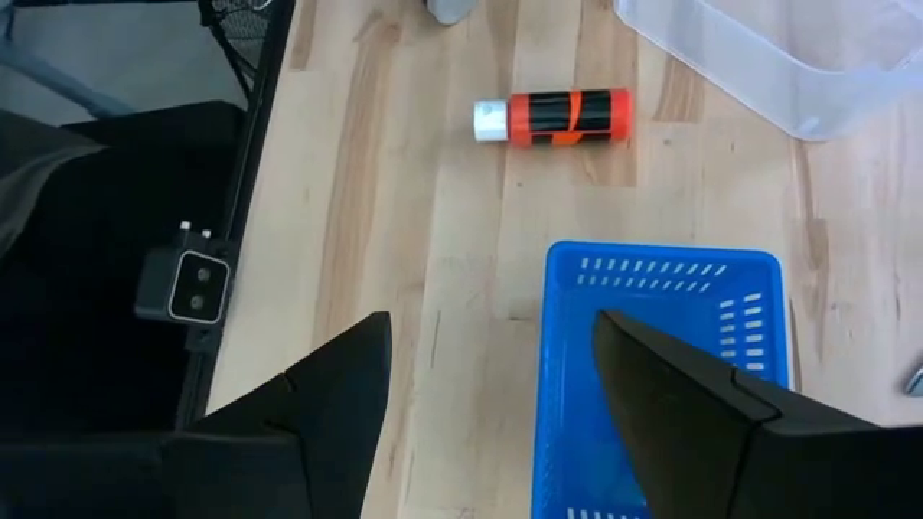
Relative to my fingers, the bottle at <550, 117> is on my right.
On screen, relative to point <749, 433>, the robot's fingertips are higher.
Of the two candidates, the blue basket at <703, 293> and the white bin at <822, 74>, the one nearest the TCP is the blue basket.
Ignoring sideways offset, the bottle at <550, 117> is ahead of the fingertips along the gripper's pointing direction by 0.211 metres.
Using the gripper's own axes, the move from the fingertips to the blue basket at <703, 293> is 0.132 metres to the right, 0.061 metres down and 0.154 metres forward.
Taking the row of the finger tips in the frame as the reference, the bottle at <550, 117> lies above it.
